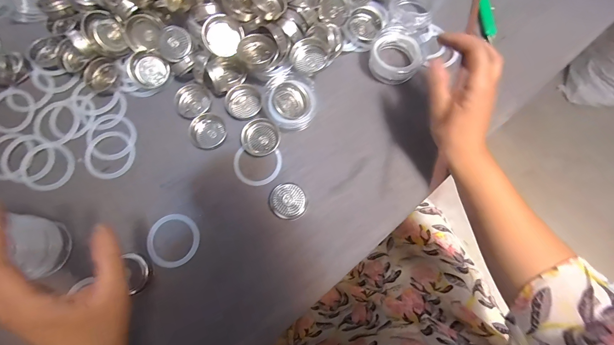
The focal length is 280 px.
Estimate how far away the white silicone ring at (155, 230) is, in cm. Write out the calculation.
Opposite edges: (173, 213), (173, 268)
Real size ≈ 6.2 cm
Size in the image = 268 - 213 = 55 px
Depth = focal length * real size / size in the image = 280 * 6.2 / 55 = 31.6 cm
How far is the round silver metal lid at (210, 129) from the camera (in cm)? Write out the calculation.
Opposite edges: (188, 131), (226, 131)
Real size ≈ 4.7 cm
Size in the image = 226 - 188 = 38 px
Depth = focal length * real size / size in the image = 280 * 4.7 / 38 = 34.6 cm
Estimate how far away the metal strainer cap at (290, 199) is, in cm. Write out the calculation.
Opposite edges: (268, 202), (307, 202)
Real size ≈ 4.6 cm
Size in the image = 307 - 268 = 39 px
Depth = focal length * real size / size in the image = 280 * 4.6 / 39 = 33.0 cm
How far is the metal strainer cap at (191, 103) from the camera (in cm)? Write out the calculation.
Opposite edges: (175, 101), (212, 101)
Real size ≈ 4.7 cm
Size in the image = 212 - 175 = 37 px
Depth = focal length * real size / size in the image = 280 * 4.7 / 37 = 35.6 cm
